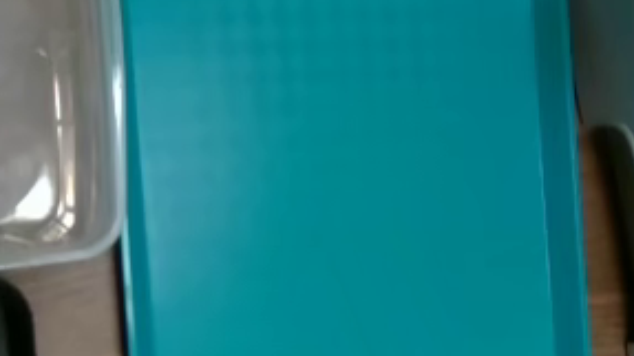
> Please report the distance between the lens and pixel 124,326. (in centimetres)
around 37.3 centimetres
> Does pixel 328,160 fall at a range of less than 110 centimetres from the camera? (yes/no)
yes
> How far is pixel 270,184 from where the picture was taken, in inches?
around 16.6 inches
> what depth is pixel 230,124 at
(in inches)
around 16.2 inches
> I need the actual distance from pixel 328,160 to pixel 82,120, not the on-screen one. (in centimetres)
around 14.9 centimetres
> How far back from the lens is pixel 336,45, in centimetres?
around 44.6 centimetres
